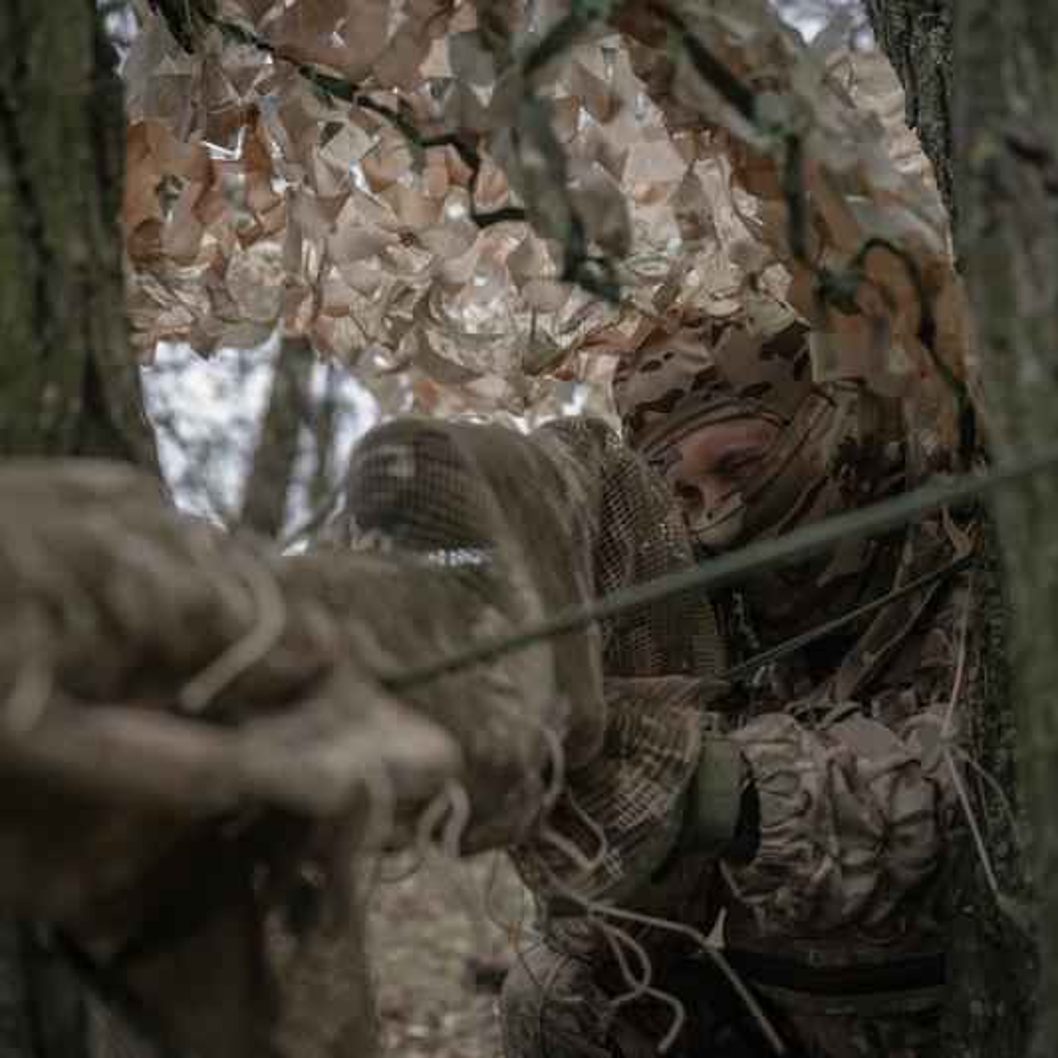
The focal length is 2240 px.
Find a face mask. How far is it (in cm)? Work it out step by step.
Position in the image: (781, 485)
Opposite edges: (709, 552), (852, 413)
Apparent size = √((852 - 709)² + (552 - 413)²) = 199 px
Physical size ≈ 18.7 cm
Depth = focal length × physical size / apparent size = 2240 × 18.7 / 199 = 210.5 cm
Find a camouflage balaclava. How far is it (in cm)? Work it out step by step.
Position in the image: (791, 475)
Opposite edges: (675, 332), (878, 582)
Apparent size = √((878 - 675)² + (582 - 332)²) = 322 px
Physical size ≈ 30.3 cm
Depth = focal length × physical size / apparent size = 2240 × 30.3 / 322 = 210.8 cm
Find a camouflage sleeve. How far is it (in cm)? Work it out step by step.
Position in the image: (838, 822)
Opposite edges: (798, 929), (874, 721)
Apparent size = √((874 - 798)² + (929 - 721)²) = 221 px
Physical size ≈ 18.0 cm
Depth = focal length × physical size / apparent size = 2240 × 18.0 / 221 = 182.4 cm
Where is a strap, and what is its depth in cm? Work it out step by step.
Position in the image: (842, 975)
Opposite edges: (733, 967), (945, 979)
Apparent size = √((945 - 733)² + (979 - 967)²) = 212 px
Physical size ≈ 18.7 cm
Depth = focal length × physical size / apparent size = 2240 × 18.7 / 212 = 197.6 cm
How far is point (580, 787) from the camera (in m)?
1.618
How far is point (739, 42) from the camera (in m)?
1.618
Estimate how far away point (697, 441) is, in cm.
216.5
